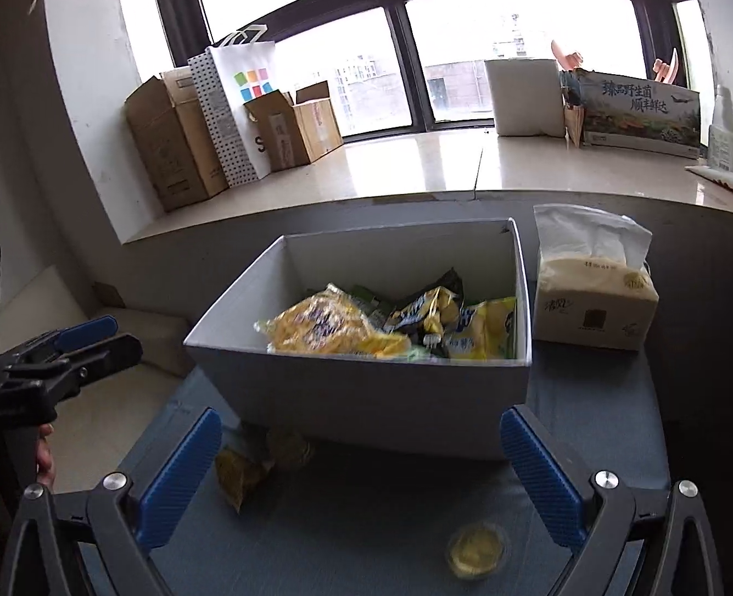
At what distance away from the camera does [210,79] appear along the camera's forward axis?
652mm

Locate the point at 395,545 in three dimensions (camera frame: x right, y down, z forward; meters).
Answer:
(0.023, 0.186, 0.205)

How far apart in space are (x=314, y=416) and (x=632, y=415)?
11.69 inches

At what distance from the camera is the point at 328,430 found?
0.285m

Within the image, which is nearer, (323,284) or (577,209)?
(577,209)

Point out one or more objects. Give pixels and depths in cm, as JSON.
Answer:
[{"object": "round yellow jelly cup", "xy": [476, 550], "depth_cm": 18.6}, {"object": "white box", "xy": [363, 388], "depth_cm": 22.8}, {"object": "black-and-yellow chip bag", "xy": [432, 311], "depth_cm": 27.3}, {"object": "round yellow Kuromi cracker pack", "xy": [325, 327], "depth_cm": 30.5}, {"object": "tissue pack", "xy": [591, 294], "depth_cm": 27.3}, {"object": "brown-gold pack", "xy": [242, 473], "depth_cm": 24.9}]

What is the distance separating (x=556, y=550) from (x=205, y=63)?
1.045 metres

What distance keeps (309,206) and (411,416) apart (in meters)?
0.365

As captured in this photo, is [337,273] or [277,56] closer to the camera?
[337,273]

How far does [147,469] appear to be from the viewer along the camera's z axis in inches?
2.49

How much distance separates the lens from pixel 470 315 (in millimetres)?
283

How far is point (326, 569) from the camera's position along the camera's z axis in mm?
196

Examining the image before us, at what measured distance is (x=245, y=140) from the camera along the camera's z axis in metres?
0.755

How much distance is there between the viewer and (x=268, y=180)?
0.753m

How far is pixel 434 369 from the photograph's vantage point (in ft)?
0.645

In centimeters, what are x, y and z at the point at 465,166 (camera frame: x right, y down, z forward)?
(15.6, -20.7, 48.9)

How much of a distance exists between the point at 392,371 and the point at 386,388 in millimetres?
19

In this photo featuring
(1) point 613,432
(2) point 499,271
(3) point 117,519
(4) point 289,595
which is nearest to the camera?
(3) point 117,519
